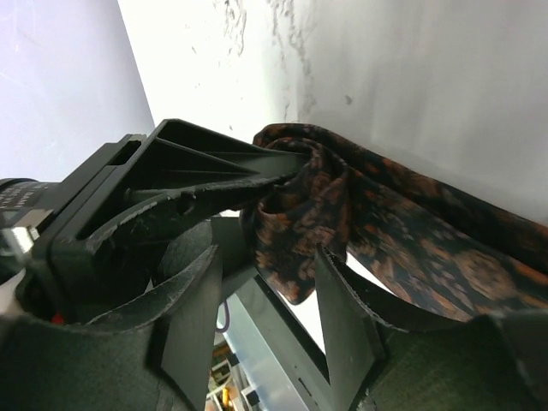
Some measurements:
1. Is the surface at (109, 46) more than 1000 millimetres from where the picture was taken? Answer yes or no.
No.
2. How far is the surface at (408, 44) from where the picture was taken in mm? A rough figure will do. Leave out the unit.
113
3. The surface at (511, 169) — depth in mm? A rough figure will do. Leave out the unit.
98
